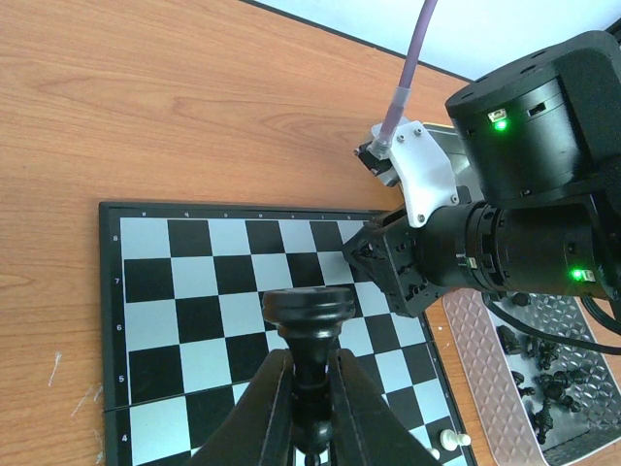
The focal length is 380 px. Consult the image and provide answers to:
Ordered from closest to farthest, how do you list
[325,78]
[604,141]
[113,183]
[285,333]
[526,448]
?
[285,333] → [604,141] → [113,183] → [526,448] → [325,78]

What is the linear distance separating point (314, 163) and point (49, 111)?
245 millimetres

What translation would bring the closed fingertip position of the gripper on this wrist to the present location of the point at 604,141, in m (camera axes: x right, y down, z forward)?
(0.121, -0.073, 0.060)

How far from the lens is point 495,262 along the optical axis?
21.2 centimetres

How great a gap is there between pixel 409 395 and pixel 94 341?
24.8 centimetres

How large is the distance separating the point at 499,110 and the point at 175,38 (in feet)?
1.189

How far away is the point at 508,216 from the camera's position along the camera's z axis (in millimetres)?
207

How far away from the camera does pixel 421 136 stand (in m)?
0.268

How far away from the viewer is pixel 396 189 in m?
0.460

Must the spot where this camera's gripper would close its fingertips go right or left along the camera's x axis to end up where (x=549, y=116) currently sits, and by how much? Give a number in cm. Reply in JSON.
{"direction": "right", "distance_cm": 10.0}

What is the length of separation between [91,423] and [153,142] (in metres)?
0.223

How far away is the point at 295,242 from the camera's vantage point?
1.101 feet

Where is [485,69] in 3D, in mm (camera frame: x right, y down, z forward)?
(344, -318, 726)

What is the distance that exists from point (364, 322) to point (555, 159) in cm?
20.9

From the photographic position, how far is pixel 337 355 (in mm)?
87

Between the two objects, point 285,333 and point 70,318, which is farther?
point 70,318

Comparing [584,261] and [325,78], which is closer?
[584,261]

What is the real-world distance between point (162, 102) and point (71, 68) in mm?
78

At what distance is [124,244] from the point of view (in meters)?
0.267

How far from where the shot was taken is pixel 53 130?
0.296 metres

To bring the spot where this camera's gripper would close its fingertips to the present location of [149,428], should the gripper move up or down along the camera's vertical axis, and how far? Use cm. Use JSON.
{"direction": "down", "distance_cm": 8.2}

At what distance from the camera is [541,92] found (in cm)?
15.4

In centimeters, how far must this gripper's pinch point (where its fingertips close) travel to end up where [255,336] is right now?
19.5

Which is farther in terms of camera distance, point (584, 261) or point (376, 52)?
point (376, 52)

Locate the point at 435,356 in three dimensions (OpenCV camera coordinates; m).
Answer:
(0.120, 0.115, 0.353)

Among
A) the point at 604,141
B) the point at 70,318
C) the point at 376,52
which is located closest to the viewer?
the point at 604,141

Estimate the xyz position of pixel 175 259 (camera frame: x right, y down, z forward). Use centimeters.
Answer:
(-9.7, 1.9, 27.9)
